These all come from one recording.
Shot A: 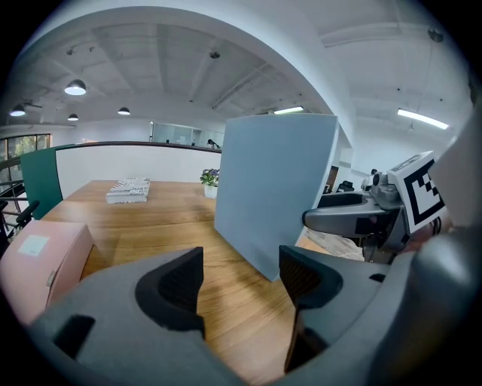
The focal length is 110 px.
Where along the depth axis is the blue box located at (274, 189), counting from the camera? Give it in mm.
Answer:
182 millimeters.
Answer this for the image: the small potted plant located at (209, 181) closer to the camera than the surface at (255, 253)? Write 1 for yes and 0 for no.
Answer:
0
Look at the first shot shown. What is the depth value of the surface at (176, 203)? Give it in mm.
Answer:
443 millimeters.
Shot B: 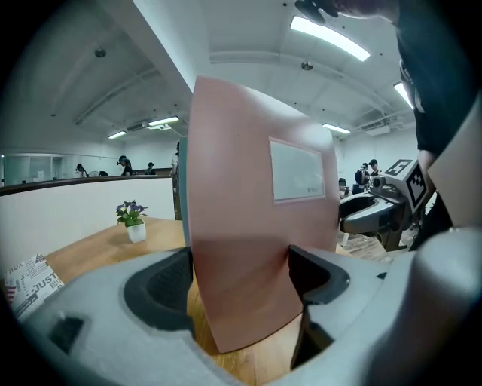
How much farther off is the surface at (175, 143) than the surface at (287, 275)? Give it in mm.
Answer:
4233 millimeters.
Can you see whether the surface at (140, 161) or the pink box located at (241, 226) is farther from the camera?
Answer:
The surface at (140, 161).
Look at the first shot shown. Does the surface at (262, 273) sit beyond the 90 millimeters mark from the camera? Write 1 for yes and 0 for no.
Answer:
1
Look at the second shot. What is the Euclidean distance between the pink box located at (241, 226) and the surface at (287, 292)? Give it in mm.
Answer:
99 millimeters.
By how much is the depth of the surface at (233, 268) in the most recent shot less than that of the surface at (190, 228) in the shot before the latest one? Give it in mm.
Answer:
246 millimeters.
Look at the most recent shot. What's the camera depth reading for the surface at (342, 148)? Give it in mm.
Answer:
3809 millimeters.
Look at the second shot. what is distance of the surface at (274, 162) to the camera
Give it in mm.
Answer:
92 millimeters.
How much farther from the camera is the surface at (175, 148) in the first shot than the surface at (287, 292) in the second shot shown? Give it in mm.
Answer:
525 millimeters.
